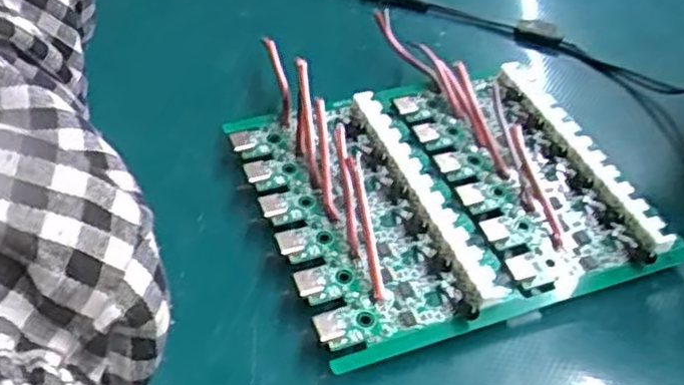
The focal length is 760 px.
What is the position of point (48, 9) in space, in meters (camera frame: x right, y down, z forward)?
(-0.091, -0.057, 0.236)

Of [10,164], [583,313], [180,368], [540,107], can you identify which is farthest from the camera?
[540,107]

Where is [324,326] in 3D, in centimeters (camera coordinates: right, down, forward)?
(-0.5, 3.7, 21.2)

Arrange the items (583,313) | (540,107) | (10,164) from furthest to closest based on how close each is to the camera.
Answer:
(540,107)
(583,313)
(10,164)

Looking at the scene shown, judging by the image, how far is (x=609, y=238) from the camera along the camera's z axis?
246mm

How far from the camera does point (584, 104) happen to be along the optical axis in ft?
0.998

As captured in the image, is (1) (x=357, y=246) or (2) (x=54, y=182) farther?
(1) (x=357, y=246)

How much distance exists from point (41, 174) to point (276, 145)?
0.121m

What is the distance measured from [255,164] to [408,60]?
85mm

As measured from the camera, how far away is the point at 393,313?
22.1 centimetres

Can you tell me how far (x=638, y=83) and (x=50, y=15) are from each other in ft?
0.730

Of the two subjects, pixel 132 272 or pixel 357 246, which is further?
pixel 357 246

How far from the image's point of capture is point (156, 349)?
16.9cm

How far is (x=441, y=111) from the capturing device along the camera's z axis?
283 millimetres

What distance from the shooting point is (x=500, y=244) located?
24.2cm

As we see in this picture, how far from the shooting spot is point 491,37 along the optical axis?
1.105ft

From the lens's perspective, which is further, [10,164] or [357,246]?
[357,246]

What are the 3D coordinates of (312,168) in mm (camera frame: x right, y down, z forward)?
(-10, -8, 256)

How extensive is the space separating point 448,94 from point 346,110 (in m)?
0.040

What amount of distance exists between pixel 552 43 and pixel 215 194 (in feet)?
0.537

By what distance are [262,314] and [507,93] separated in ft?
0.419

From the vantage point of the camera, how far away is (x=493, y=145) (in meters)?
0.271

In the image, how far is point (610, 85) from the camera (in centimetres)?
30.9
